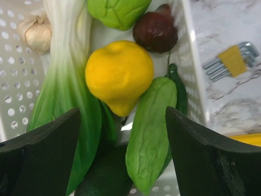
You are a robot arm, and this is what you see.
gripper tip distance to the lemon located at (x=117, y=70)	4.2 cm
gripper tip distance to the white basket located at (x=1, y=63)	15.3 cm
